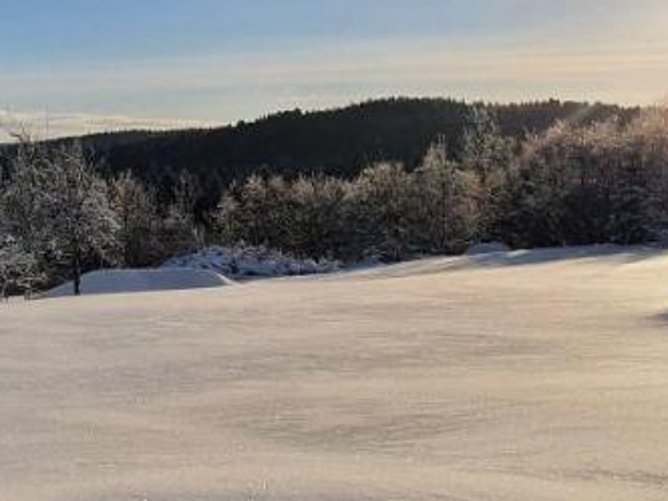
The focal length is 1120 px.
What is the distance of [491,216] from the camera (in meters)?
46.8

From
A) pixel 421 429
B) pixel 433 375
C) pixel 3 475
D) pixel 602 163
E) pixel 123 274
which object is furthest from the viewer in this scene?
pixel 602 163

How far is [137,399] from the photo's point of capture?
738 cm

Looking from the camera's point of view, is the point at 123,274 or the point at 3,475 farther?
the point at 123,274

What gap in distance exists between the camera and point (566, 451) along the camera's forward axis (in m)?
5.77

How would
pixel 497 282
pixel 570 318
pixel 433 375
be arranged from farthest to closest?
1. pixel 497 282
2. pixel 570 318
3. pixel 433 375

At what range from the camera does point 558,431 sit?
251 inches

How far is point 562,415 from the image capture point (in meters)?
6.92

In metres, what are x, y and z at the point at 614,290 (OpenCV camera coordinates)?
(3.55, 0.51, 17.33)

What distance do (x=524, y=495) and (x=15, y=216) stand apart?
36.9 metres

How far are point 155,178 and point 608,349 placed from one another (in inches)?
2533

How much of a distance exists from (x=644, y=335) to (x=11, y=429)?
7.55 m

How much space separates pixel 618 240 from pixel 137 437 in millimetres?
39105

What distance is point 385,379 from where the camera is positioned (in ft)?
27.8

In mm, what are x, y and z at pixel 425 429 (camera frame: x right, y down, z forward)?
(414, 944, 6467)

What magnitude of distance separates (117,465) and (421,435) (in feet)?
6.04

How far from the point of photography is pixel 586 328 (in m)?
12.4

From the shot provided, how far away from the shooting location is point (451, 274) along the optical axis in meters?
21.9

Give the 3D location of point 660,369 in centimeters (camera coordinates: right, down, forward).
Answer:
(223, 85, 945)

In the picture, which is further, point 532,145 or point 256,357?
point 532,145

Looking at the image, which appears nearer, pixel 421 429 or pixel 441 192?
pixel 421 429

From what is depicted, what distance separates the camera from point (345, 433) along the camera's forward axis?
20.6 ft

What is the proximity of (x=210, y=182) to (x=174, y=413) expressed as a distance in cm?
7353
